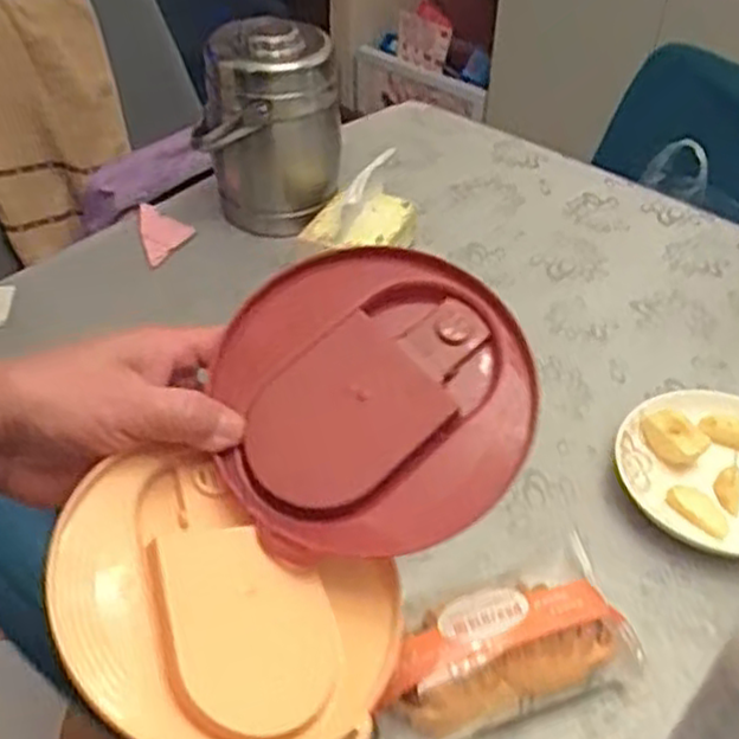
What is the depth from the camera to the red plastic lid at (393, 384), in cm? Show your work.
Opposite edges: (208, 391), (538, 391)
True span parallel to the image plane ≈ 15.3 cm
Span in the image = 538 - 208 = 330 px
Focal length ≈ 850 px
Depth = focal length × true span / span in the image = 850 × 15.3 / 330 = 39.4 cm
